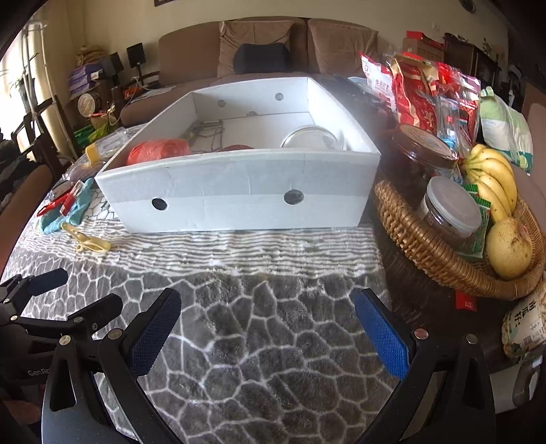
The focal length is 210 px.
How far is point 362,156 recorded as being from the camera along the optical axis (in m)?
0.167

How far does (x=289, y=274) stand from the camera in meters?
0.209

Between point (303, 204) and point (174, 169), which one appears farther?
point (303, 204)

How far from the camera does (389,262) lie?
0.696 feet

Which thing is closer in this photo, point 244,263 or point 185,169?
point 185,169

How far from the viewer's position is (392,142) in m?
0.215

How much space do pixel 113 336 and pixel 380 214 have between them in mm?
266

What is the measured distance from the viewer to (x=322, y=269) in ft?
0.692

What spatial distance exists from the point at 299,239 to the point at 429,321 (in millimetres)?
180

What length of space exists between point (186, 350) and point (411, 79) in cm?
49.2

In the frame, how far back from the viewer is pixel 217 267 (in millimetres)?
219

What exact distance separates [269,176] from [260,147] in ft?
0.720

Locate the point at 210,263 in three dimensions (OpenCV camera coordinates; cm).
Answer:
(-6.4, 4.0, 22.2)

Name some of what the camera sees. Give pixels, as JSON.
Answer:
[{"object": "clear glass jar", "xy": [312, 138]}]

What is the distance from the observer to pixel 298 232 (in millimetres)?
245

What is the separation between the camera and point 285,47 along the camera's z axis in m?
1.037

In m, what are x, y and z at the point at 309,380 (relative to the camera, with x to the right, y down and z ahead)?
(0.034, 0.128, 0.138)

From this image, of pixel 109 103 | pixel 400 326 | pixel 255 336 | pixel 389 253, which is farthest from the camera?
pixel 109 103
